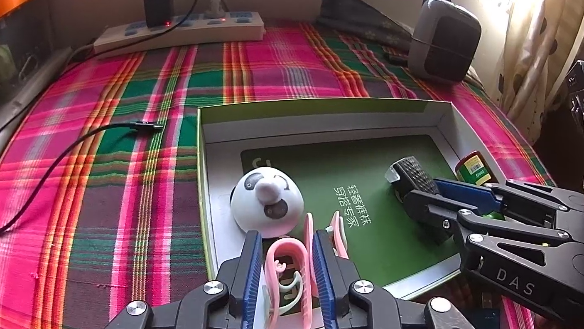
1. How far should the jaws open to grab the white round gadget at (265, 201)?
4.1 cm
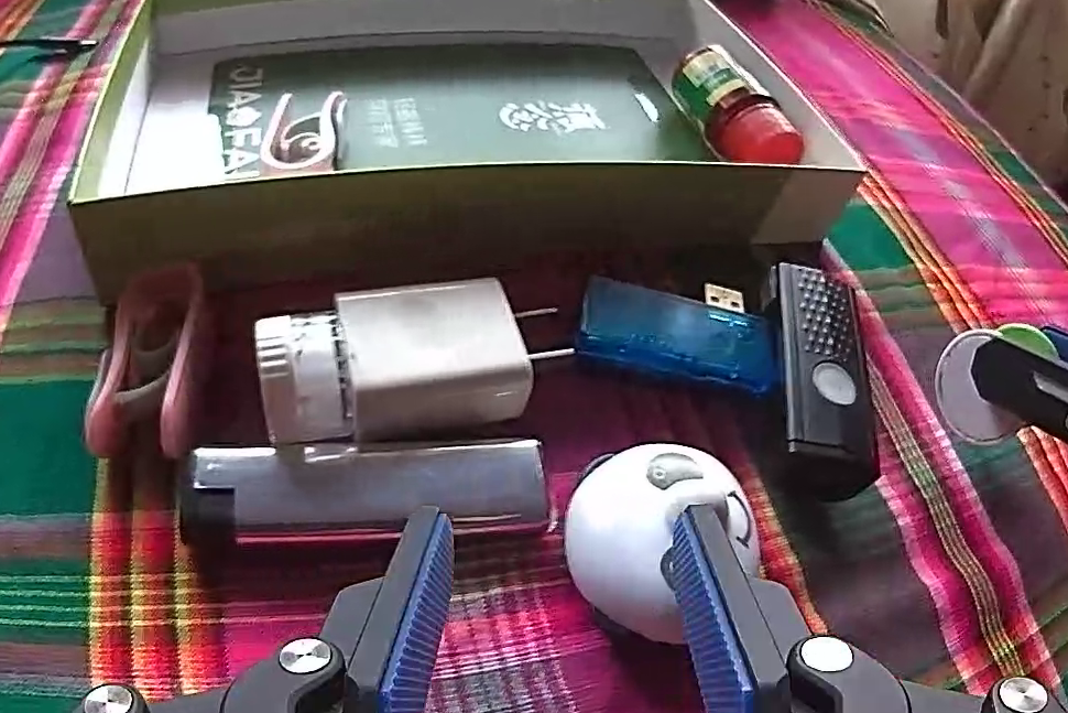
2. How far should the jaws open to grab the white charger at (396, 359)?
3.4 cm
